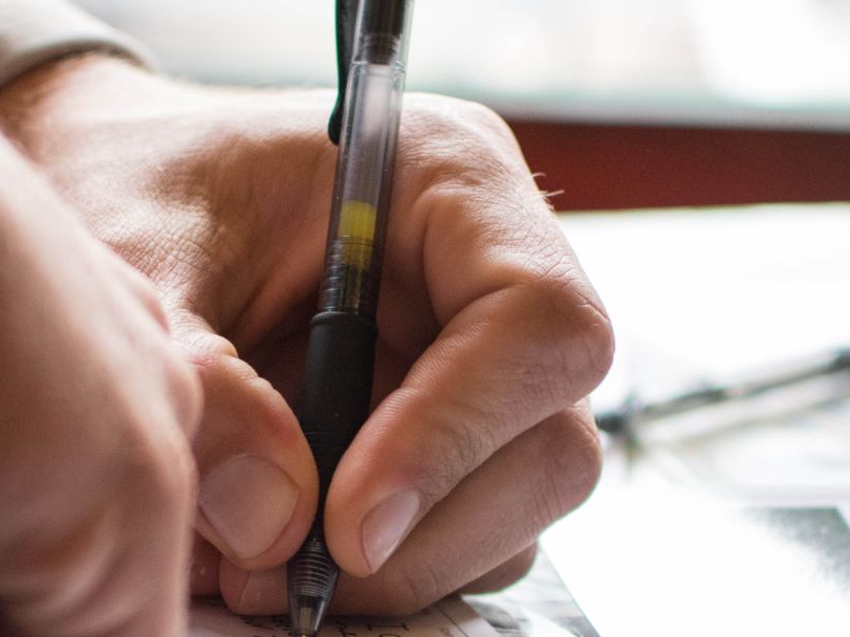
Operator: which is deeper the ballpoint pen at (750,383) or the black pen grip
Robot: ballpoint pen
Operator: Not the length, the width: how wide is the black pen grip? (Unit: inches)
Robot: 0.4
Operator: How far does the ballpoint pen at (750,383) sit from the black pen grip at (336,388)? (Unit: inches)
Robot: 6.8
